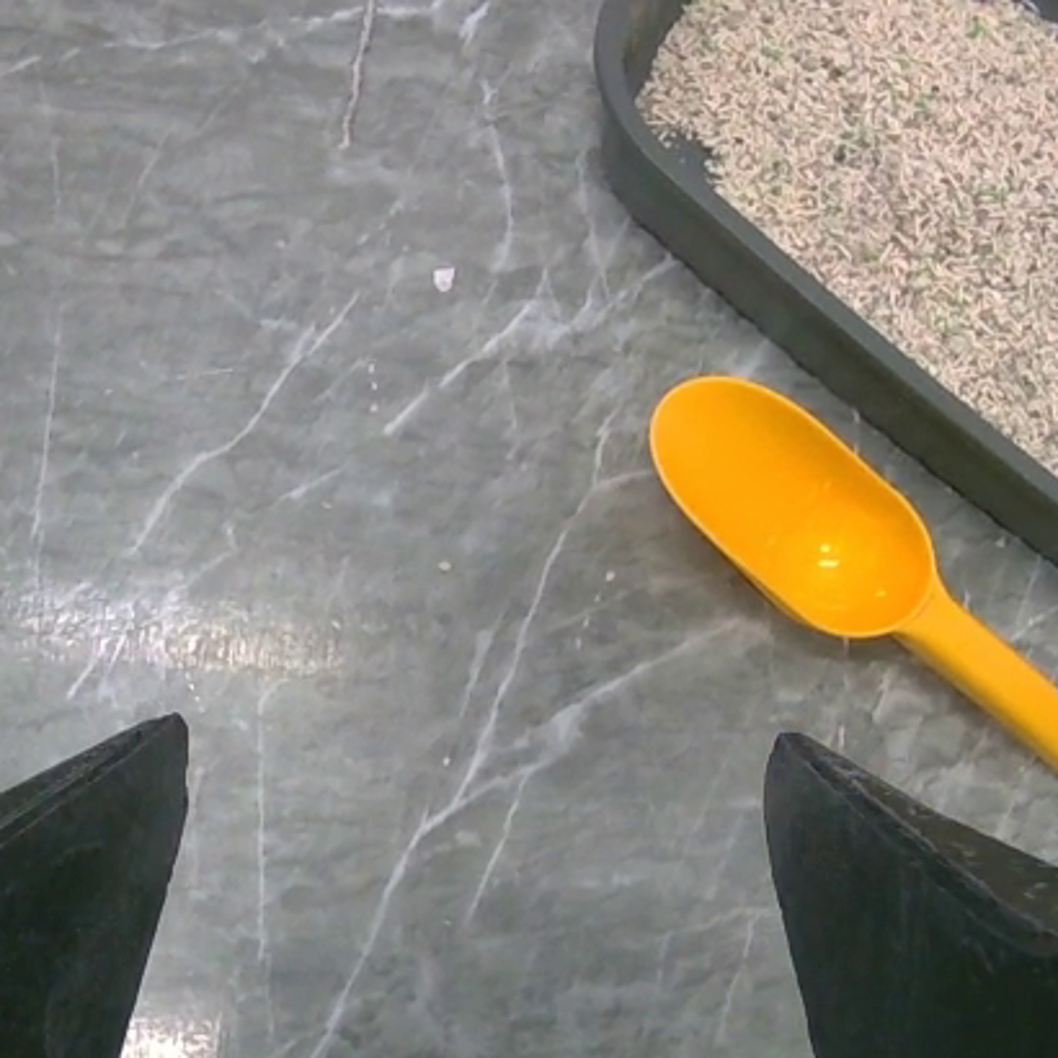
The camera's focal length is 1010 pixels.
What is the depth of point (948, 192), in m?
0.431
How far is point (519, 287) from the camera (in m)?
0.407
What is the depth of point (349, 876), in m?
0.360
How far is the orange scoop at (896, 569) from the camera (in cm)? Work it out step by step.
Physical span: about 4.9 cm
Edges: (840, 632), (928, 535)
Span in pixels = sqrt((928 - 840)^2 + (632 - 535)^2) = 131 px
Distance from the camera = focal length * physical span / span in pixels = 1010 * 4.9 / 131 = 37.8 cm
